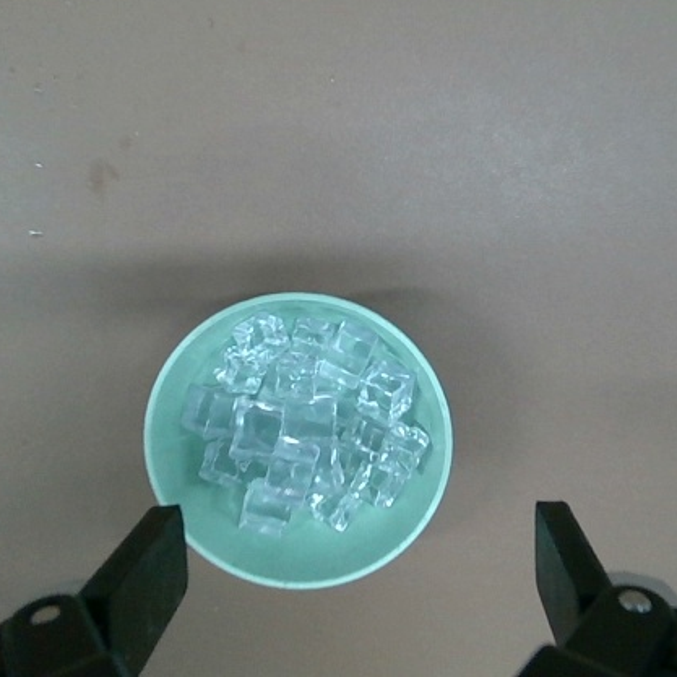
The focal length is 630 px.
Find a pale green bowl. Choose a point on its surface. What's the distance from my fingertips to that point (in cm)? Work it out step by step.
Where the fingertips would meet: pixel (360, 518), depth ≈ 16.4 cm
Pale green bowl: pixel (312, 556), depth ≈ 30.1 cm
Forward = object depth - fingertip depth = 30.1 - 16.4 = 13.7 cm
Right of the fingertips ≈ -3.2 cm
Down from the fingertips ≈ 6.8 cm
Distance = √(forward² + right² + down²) = √(13.7² + (-3.2)² + 6.8²) = 15.6 cm
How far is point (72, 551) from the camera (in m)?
0.33
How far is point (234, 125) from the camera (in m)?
0.31
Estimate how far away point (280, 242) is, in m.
0.32
